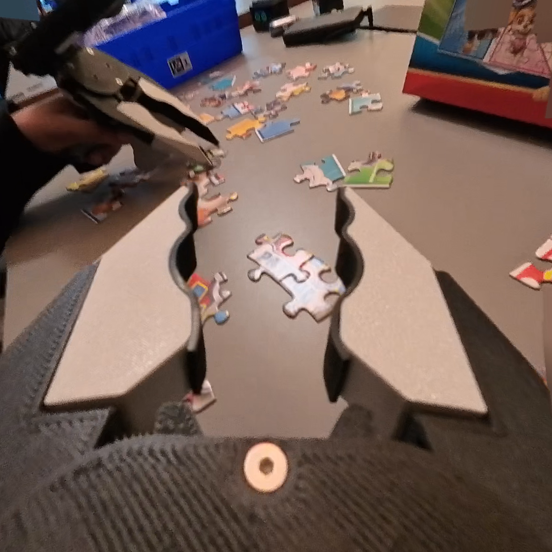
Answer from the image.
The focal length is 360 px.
### distance from point (67, 537) to point (132, 80)? Use inches. Reply in plain English.
Measured in 3D, the distance from point (67, 537) to point (132, 80) is 15.2 inches.

### In this picture, how far from the camera is point (249, 197)? Use inches. Reply in plain English.
The scene depth at point (249, 197) is 12.2 inches.

### Need depth of point (255, 307) from the camera. Use inches. Reply in plain English.
The range from the camera to point (255, 307) is 9.1 inches.

### What is the depth value of point (67, 537)? Use inches. Reply in plain English.
Point (67, 537) appears at a camera distance of 1.9 inches.

### Along the viewing direction, how far away is point (406, 26)? Use inches. Reply in plain English.
Point (406, 26) lies at roughly 19.7 inches from the camera.

